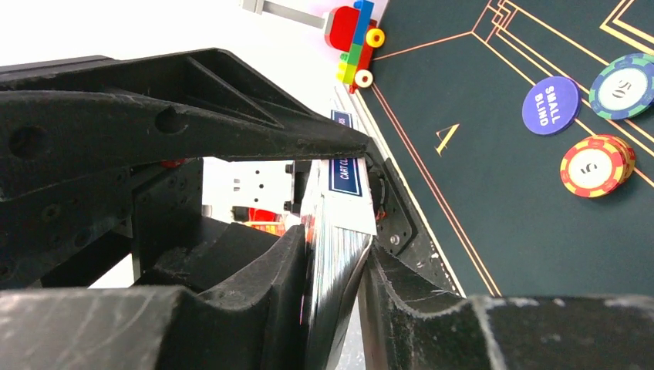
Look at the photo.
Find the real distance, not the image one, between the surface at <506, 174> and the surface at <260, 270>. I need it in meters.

around 0.289 m

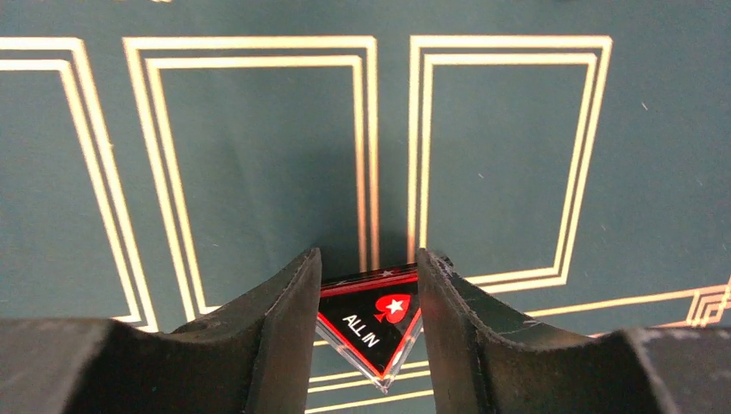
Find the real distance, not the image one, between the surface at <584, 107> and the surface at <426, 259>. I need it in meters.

around 0.090 m

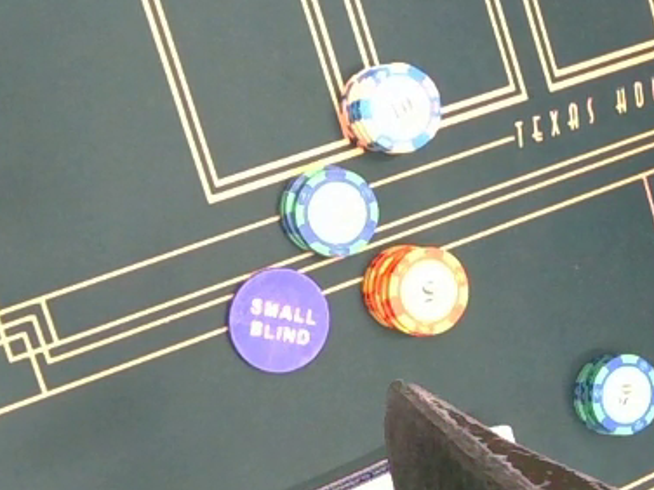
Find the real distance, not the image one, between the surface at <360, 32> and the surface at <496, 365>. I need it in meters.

around 0.174 m

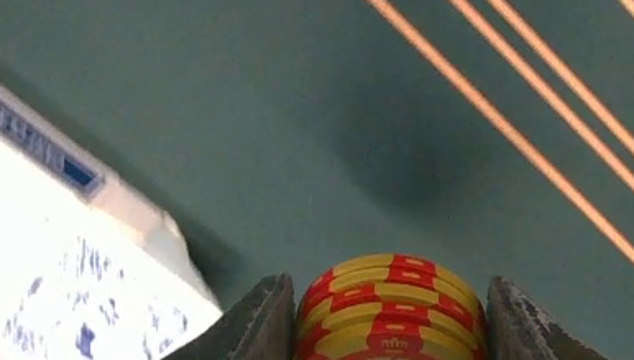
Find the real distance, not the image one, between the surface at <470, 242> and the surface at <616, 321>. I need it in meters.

around 0.048 m

